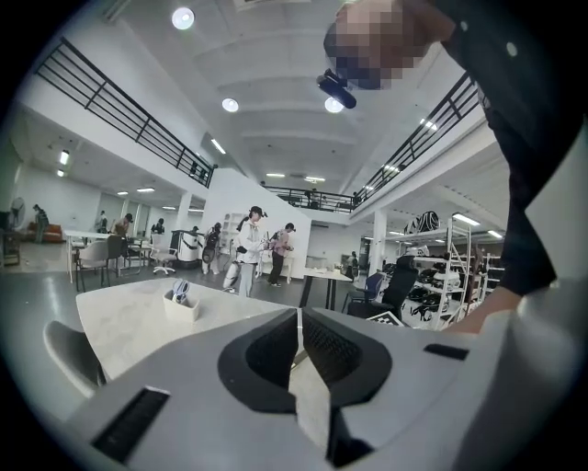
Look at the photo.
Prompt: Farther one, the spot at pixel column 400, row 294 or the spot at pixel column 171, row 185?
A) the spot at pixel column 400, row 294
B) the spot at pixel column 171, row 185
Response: B

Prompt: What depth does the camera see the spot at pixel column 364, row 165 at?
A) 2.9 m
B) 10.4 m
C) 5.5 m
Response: C

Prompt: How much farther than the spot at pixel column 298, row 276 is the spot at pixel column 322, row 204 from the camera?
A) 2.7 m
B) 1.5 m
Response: B

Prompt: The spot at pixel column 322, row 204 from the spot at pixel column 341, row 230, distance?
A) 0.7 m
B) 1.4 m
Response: B

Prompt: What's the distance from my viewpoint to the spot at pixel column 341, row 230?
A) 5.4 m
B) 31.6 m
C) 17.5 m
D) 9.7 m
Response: A

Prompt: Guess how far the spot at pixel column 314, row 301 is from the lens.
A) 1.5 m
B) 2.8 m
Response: B

